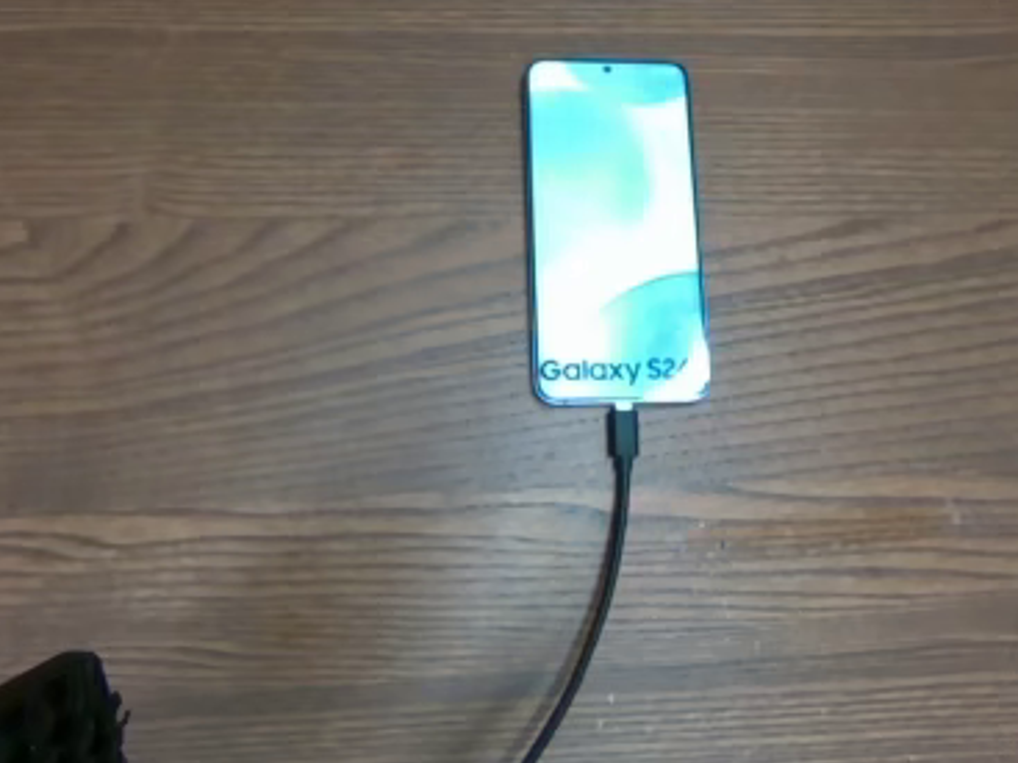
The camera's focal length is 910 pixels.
the phone aperture needed	7 centimetres
the phone distance from lens	39 centimetres
the phone major axis length	16 centimetres
